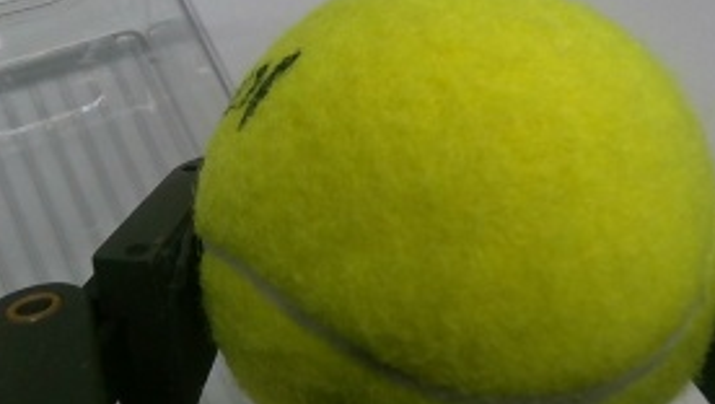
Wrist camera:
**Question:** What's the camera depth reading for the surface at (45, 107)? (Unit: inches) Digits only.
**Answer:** 8.7

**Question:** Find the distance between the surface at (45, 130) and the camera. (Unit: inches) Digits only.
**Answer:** 8.6

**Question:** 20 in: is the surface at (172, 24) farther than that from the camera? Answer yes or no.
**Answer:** No.

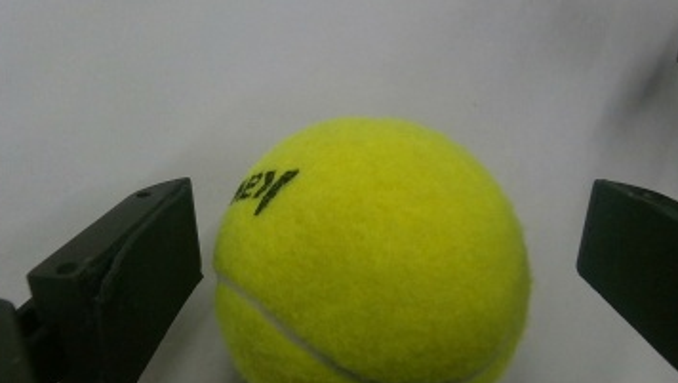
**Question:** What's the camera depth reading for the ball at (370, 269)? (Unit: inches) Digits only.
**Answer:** 2.4

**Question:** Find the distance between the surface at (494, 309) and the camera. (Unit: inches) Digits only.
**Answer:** 2.6

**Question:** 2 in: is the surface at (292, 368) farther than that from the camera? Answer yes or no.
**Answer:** Yes.

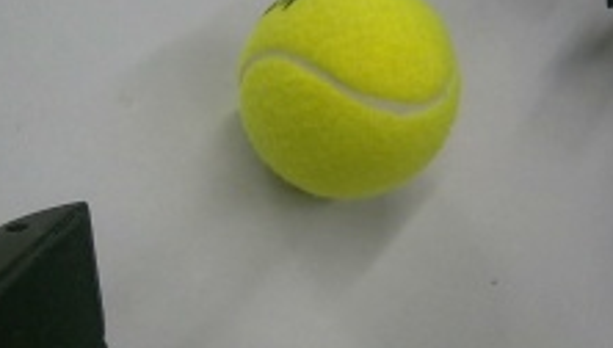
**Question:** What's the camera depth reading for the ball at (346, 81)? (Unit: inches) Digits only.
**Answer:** 6.1

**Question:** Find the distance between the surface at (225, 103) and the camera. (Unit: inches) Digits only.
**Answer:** 8.3

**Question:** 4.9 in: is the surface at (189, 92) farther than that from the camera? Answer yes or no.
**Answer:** Yes.

